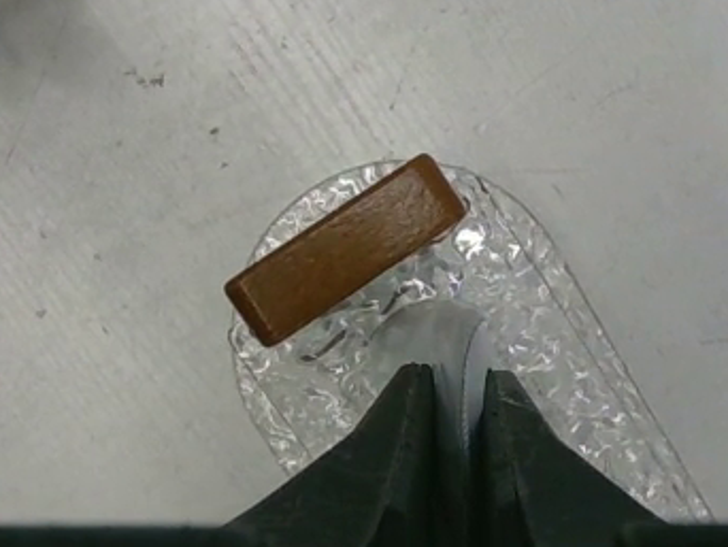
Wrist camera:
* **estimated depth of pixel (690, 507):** 11.4 inches
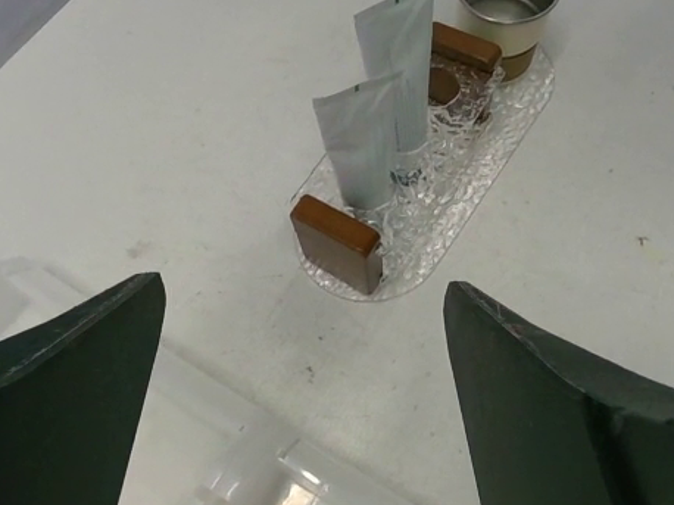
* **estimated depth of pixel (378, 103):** 12.1 inches
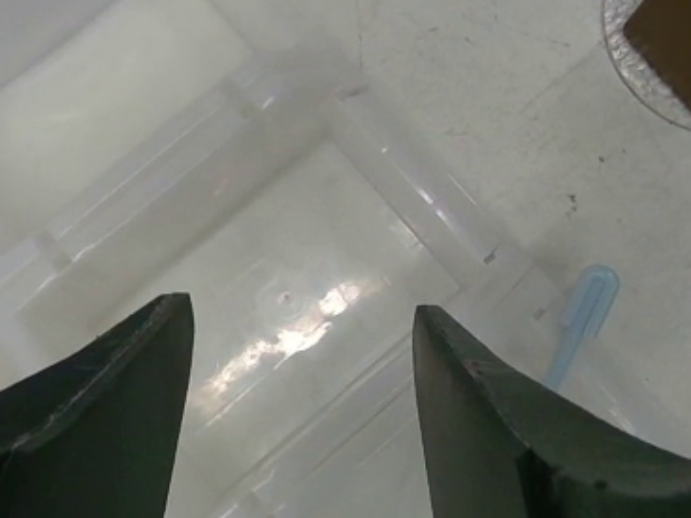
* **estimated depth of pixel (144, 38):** 14.2 inches
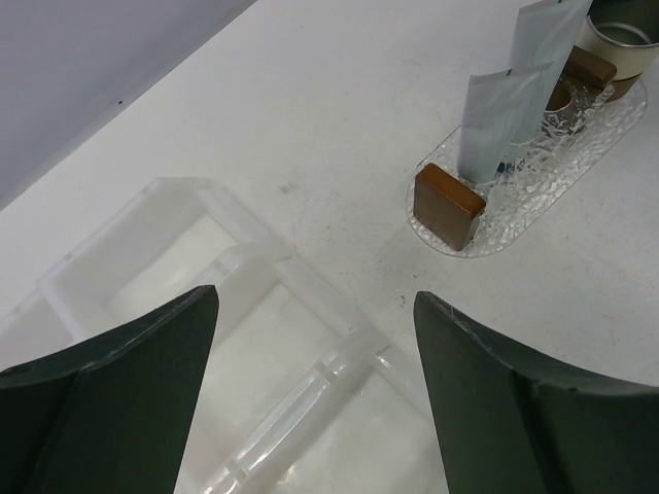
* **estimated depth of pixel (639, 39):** 15.2 inches
